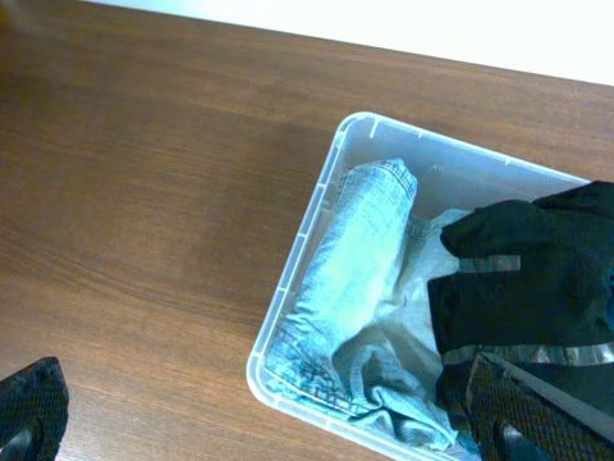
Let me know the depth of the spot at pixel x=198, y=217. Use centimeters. 50.6 centimeters
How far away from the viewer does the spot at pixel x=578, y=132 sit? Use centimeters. 55.7 centimeters
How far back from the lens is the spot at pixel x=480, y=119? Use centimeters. 55.9 centimeters
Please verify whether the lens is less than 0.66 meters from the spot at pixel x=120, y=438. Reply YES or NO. YES
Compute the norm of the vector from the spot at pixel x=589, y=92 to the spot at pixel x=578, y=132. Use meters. 0.065 meters
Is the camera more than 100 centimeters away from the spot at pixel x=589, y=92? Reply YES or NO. NO
